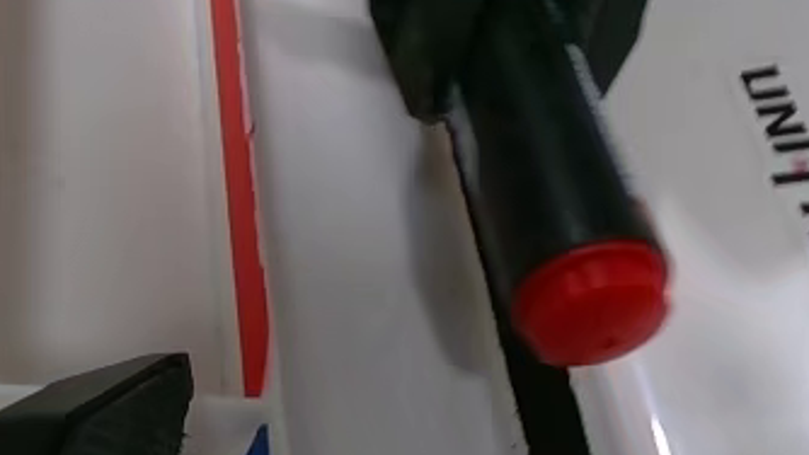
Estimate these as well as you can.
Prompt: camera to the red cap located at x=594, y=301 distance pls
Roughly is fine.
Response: Close to 10 cm.

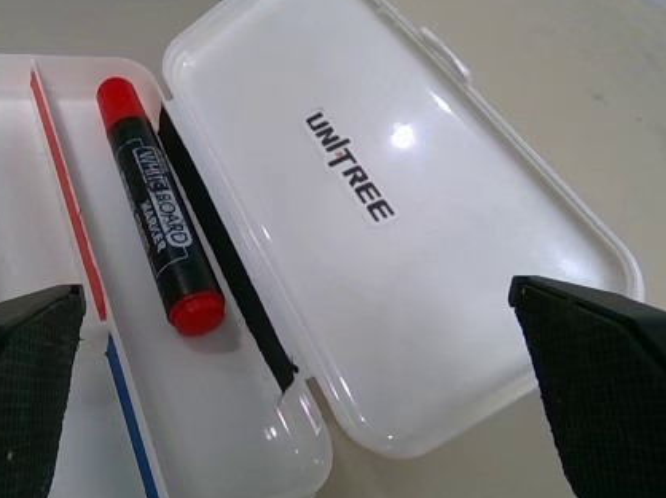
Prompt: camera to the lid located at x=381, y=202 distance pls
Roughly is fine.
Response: Close to 19 cm.

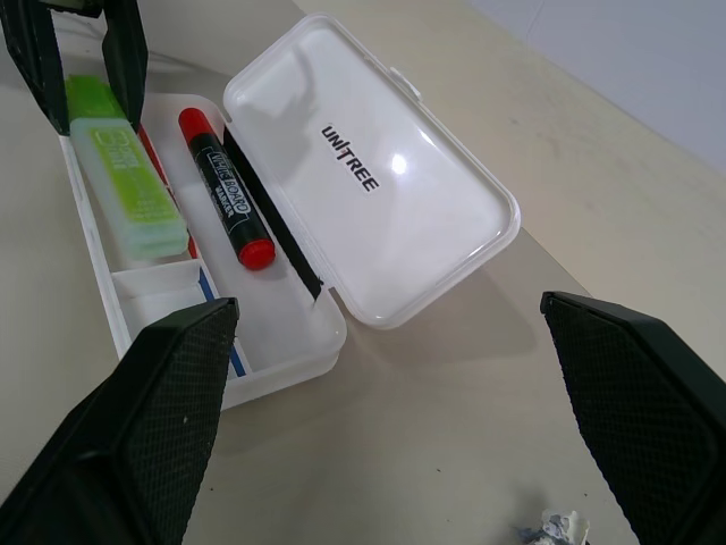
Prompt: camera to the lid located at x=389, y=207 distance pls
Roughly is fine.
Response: Close to 21 cm.

